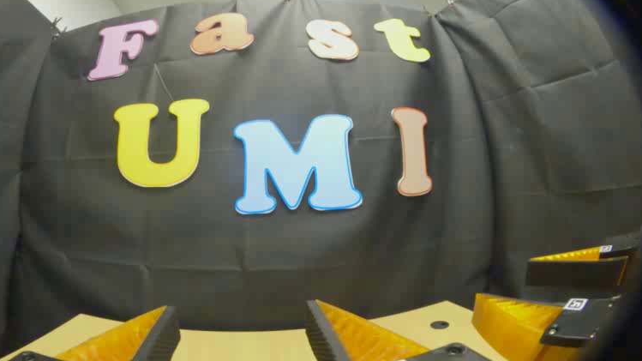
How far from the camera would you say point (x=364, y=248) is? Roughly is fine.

88 centimeters or so.

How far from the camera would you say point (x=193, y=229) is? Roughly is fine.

78 centimeters or so.

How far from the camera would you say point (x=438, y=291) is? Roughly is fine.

92 centimeters or so.

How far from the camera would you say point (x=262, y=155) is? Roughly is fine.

87 centimeters or so.

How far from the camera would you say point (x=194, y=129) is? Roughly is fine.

84 centimeters or so.

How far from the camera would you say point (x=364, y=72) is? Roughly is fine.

97 centimeters or so.

